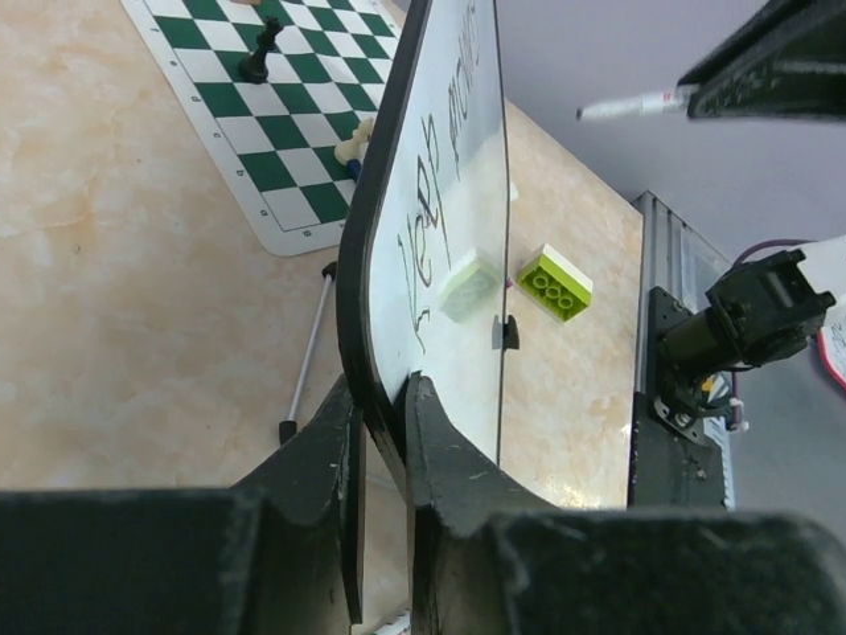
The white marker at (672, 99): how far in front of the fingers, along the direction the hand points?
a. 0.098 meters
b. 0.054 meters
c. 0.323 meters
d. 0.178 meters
d

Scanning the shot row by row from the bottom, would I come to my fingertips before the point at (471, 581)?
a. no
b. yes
a

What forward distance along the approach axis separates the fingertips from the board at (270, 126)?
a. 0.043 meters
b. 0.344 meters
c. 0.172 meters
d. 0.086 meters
b

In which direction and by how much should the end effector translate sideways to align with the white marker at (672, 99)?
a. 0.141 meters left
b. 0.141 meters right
b

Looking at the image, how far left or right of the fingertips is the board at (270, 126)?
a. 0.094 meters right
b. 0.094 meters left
b

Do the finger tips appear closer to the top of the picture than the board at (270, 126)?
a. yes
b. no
b

